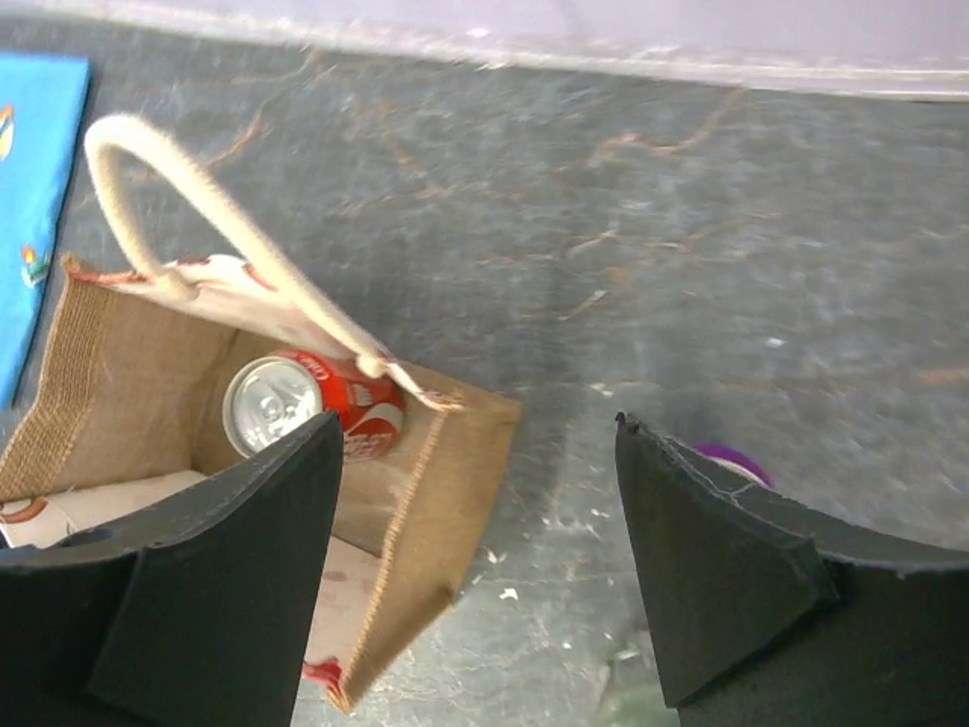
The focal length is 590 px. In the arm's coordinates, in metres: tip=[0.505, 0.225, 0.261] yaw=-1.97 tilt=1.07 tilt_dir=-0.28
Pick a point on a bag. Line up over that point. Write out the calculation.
Bag: at (149, 341)
Where the gripper would land: (553, 452)
Offset right in the picture: about -0.214 m
Offset up in the picture: about 0.059 m
Picture right, in the arm's axes = (cos(yaw), sin(yaw)) = (cos(-1.97), sin(-1.97)) = (-0.389, -0.921)
Picture up, in the arm's axes = (-sin(yaw), cos(yaw)) = (0.921, -0.389)
Move = offset right * picture right + offset up * picture up = -0.214 * (-0.389, -0.921) + 0.059 * (0.921, -0.389) = (0.138, 0.174) m
Goal = tip + move = (0.505, 0.225) + (0.138, 0.174) = (0.643, 0.399) m
Distance to move = sqrt(0.138^2 + 0.174^2) = 0.222 m
Already lined up (within 0.02 m)? 0.222 >= 0.02, so no
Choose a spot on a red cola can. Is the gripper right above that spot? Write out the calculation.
Red cola can: at (291, 385)
Where the gripper would land: (553, 452)
Offset right in the picture: about -0.119 m
Offset up in the picture: about 0.031 m
Picture right, in the arm's axes = (cos(yaw), sin(yaw)) = (cos(-1.97), sin(-1.97)) = (-0.389, -0.921)
Picture up, in the arm's axes = (-sin(yaw), cos(yaw)) = (0.921, -0.389)
Move = offset right * picture right + offset up * picture up = -0.119 * (-0.389, -0.921) + 0.031 * (0.921, -0.389) = (0.075, 0.098) m
Goal = tip + move = (0.505, 0.225) + (0.075, 0.098) = (0.580, 0.323) m
Distance to move = sqrt(0.075^2 + 0.098^2) = 0.123 m
Lined up (within 0.02 m)? 0.123 >= 0.02, so no
